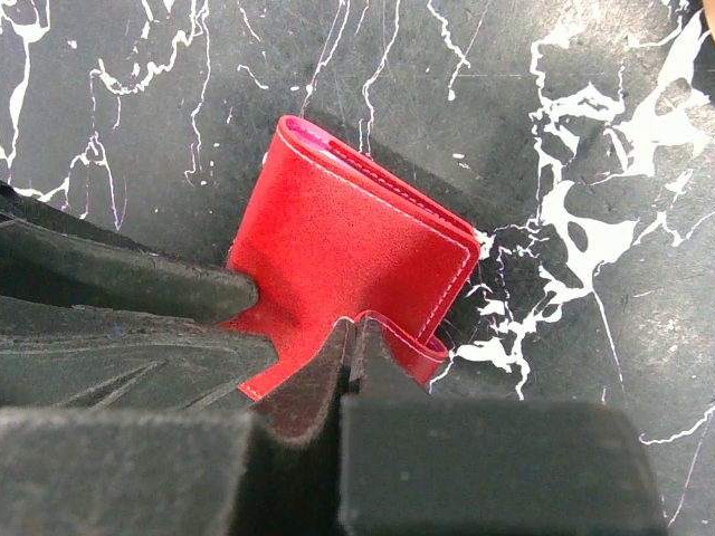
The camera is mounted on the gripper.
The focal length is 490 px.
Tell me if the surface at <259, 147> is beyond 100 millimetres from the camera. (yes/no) yes
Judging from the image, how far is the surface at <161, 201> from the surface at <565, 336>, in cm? 16 centimetres
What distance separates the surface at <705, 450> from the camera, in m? 0.14 metres
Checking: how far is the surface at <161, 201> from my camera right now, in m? 0.20 metres
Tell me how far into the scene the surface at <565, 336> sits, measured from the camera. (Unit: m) 0.15 metres
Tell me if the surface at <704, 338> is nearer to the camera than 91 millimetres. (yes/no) no
